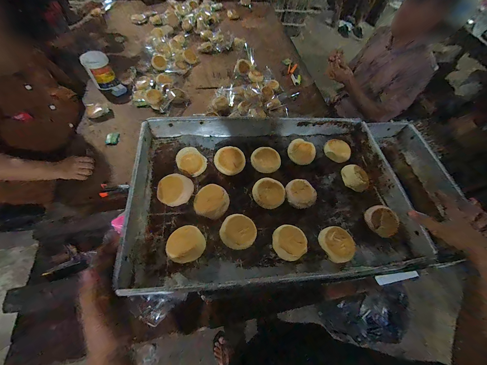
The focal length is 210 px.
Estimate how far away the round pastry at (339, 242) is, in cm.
46.1
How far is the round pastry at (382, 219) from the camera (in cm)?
49.9
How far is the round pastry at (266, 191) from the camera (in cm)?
50.4
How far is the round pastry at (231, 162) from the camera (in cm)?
53.8
